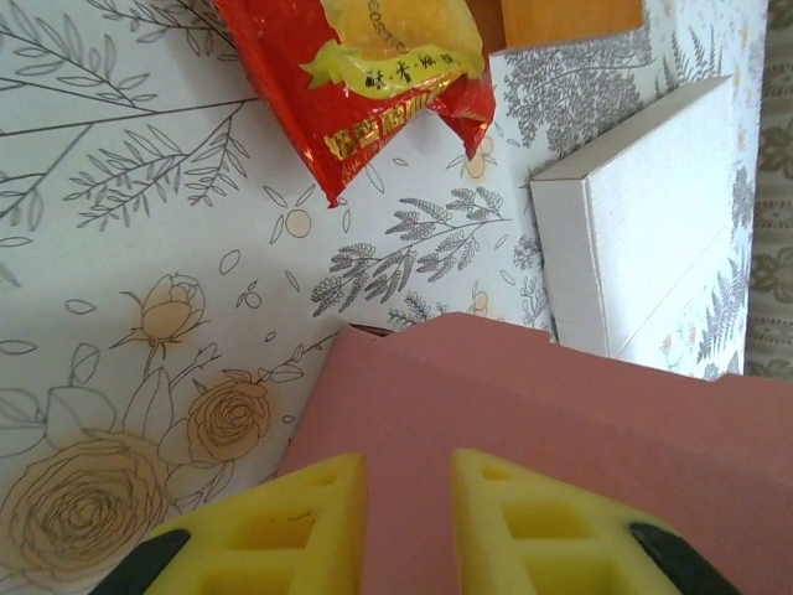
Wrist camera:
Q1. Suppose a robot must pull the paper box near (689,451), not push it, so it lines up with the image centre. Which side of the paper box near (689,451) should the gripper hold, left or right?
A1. left

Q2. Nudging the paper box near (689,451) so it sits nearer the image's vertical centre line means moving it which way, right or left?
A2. left

